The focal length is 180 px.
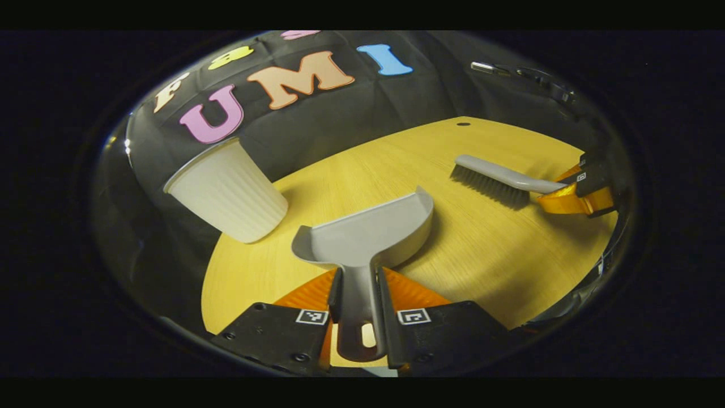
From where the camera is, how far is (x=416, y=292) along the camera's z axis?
93mm

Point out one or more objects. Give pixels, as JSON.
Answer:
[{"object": "wooden desktop", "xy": [498, 260]}, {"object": "white ribbed garbage bin", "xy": [226, 190]}, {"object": "grey dustpan", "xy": [368, 232]}]

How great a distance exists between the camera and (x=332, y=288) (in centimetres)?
10.3

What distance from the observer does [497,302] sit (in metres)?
0.099

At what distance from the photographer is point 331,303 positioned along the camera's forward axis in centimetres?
8.6

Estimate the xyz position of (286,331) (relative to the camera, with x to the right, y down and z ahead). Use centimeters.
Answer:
(-3.1, 5.8, 5.1)

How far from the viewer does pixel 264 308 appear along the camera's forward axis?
64 millimetres

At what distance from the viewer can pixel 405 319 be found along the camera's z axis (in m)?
0.062

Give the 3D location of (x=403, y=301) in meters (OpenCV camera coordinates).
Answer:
(0.023, 0.061, 0.086)

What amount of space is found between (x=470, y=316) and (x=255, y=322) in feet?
0.321

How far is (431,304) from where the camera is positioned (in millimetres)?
80

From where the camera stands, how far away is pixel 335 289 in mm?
103
